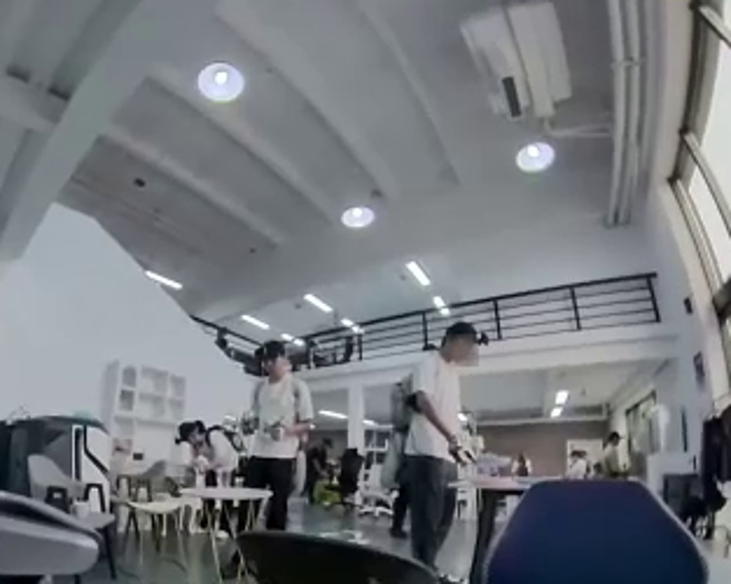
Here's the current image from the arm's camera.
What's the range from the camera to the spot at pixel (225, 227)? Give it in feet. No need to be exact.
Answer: The spot at pixel (225, 227) sits about 24 ft away.
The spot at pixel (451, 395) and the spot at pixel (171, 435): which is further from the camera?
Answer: That's the spot at pixel (171, 435).
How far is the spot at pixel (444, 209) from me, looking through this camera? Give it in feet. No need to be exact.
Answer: Around 23 ft.
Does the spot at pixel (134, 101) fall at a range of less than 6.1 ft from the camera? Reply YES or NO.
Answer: NO
